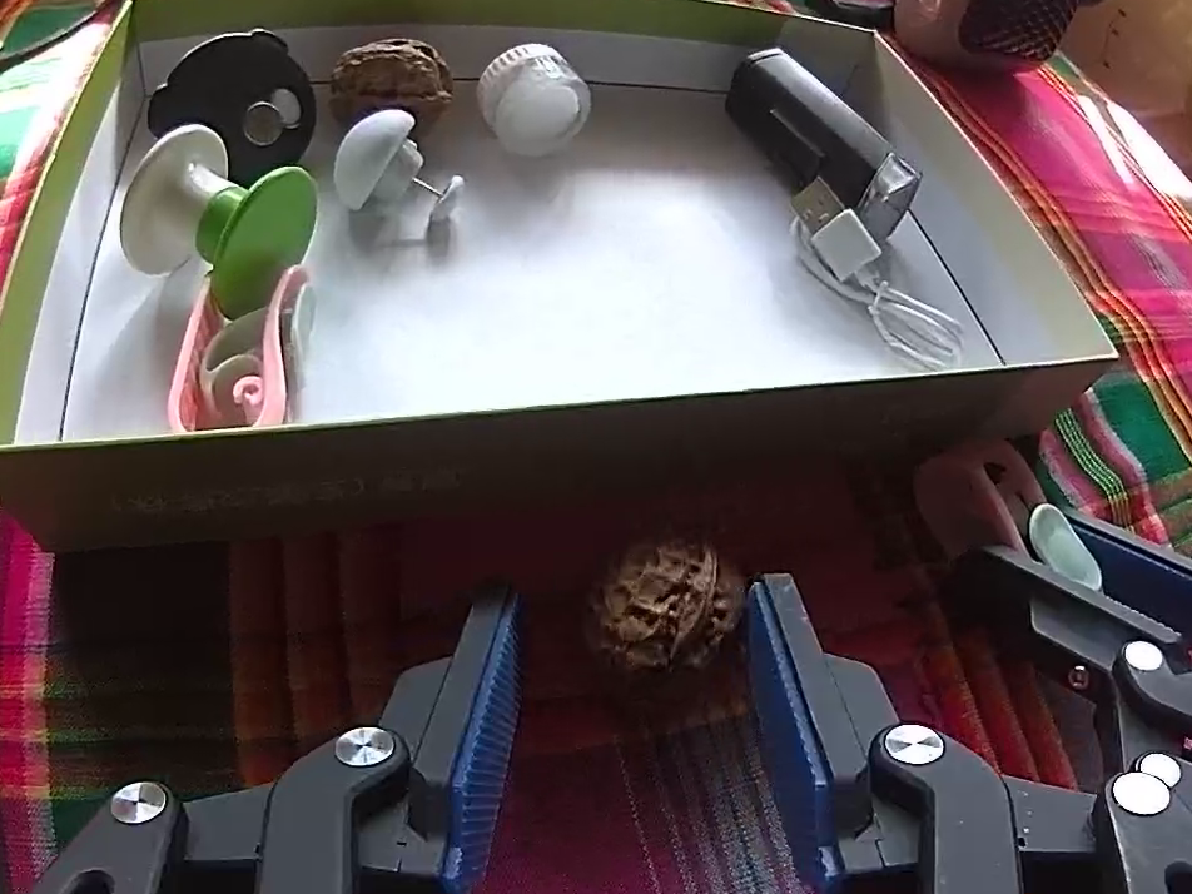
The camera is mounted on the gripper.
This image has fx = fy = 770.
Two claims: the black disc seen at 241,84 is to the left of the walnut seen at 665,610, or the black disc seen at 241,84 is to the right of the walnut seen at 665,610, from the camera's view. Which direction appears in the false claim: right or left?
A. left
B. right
B. right
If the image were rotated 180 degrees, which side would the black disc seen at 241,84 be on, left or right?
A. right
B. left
A. right
